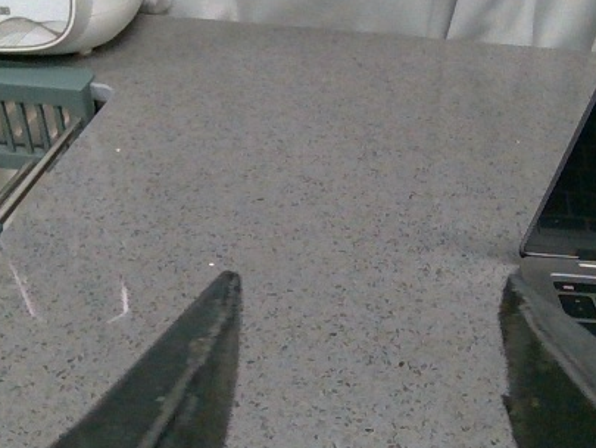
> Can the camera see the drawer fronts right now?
No
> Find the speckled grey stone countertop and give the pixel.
(353, 192)
